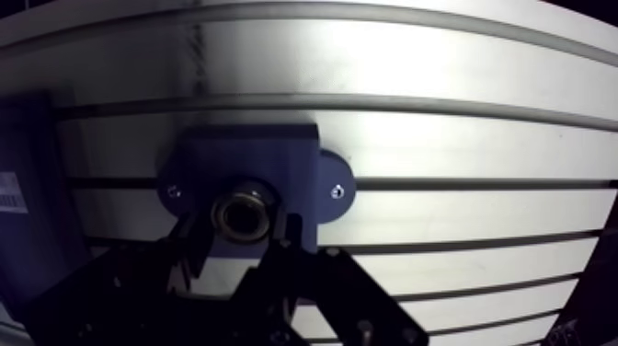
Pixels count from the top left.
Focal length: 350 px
distance from the surface at (407, 217) to the surface at (448, 329): 141 mm
distance from the surface at (51, 19) to the surface at (126, 92): 74 mm
distance from the surface at (477, 247) to the surface at (476, 156): 77 mm
the surface at (477, 247) vs the surface at (51, 19) closest: the surface at (51, 19)
farther one between the surface at (407, 217) and the surface at (448, 329): the surface at (448, 329)
distance camera to the surface at (476, 156): 203 mm
the surface at (590, 249) camera distance: 244 mm
the surface at (126, 92) distance from viewpoint: 181 mm
